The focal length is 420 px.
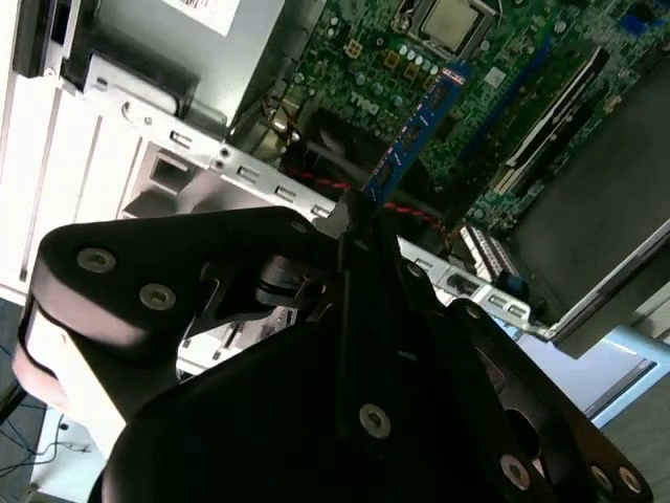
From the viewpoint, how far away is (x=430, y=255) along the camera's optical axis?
236mm

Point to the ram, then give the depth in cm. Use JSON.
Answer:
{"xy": [421, 128], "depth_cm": 14.8}

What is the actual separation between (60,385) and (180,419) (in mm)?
40

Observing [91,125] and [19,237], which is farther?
[19,237]

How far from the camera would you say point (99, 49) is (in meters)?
0.199

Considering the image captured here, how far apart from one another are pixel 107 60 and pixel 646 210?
323mm

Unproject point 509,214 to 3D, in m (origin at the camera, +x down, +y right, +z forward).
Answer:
(-0.032, 0.167, 0.392)

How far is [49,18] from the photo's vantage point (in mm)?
189

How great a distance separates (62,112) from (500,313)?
40.7cm

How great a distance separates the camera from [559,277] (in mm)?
313

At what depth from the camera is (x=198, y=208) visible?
41.1 centimetres

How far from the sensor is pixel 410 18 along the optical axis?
0.312 metres

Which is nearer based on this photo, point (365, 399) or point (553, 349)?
point (365, 399)

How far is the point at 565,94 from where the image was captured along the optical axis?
0.271 meters

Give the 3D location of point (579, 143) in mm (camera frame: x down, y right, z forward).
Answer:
(-91, 212, 355)

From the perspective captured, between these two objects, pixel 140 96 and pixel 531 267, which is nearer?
pixel 140 96

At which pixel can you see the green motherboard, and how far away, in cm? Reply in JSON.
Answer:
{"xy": [367, 62], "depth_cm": 33.2}

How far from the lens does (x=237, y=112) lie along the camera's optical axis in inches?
8.67

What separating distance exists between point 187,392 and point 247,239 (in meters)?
0.046
